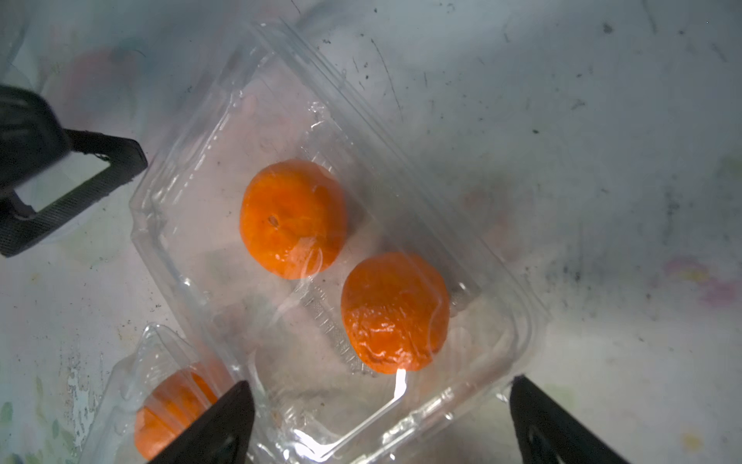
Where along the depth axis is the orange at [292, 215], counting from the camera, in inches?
about 5.3 in
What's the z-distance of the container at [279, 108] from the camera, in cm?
about 19.0 cm
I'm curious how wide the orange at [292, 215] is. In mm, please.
about 59 mm
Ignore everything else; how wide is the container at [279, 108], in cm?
about 30.1 cm
